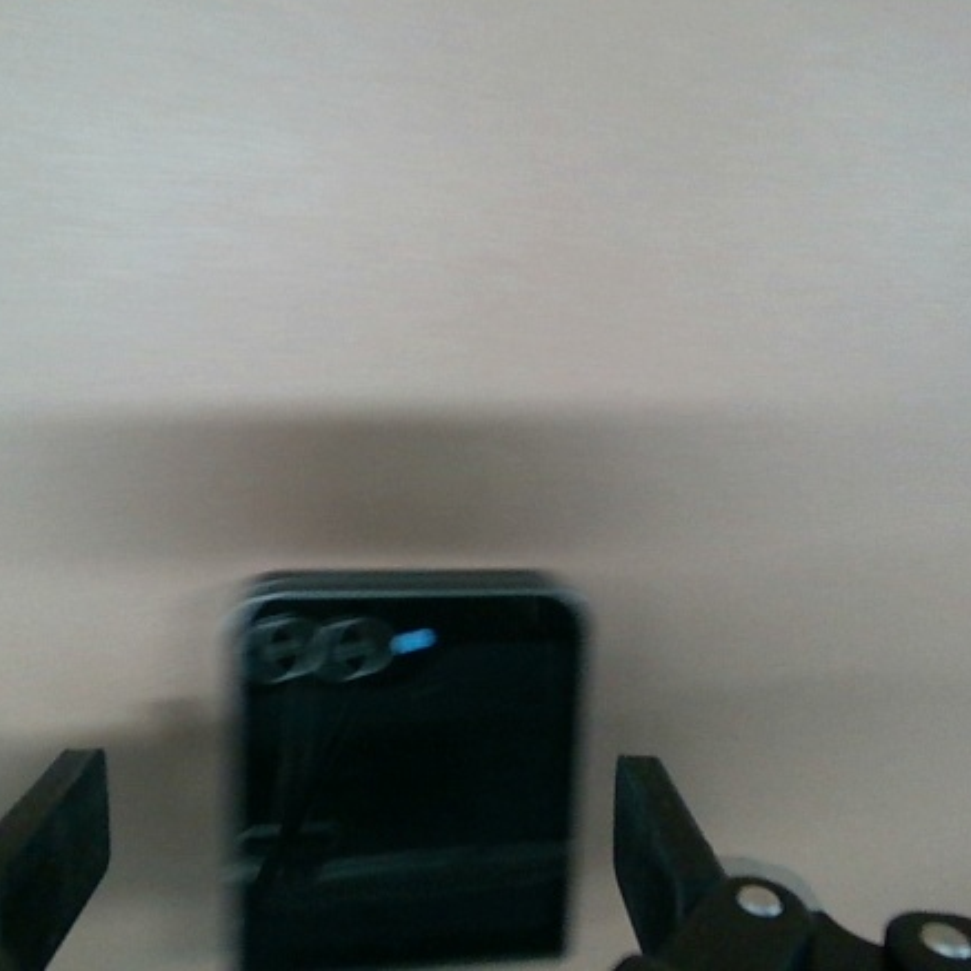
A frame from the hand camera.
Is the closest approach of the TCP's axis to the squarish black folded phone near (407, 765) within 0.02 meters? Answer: Yes
